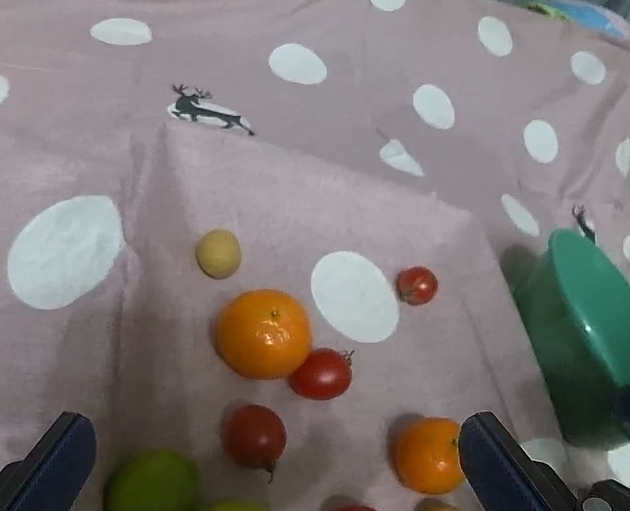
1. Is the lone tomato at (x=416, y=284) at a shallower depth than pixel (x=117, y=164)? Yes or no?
no
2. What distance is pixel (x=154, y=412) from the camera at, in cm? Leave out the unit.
17.9
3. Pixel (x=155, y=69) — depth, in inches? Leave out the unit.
14.5
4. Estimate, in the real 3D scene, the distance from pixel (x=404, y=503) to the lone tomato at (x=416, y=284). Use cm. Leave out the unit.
14.8
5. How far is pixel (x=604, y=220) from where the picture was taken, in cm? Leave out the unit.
62.8
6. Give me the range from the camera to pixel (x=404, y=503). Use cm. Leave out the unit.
20.6
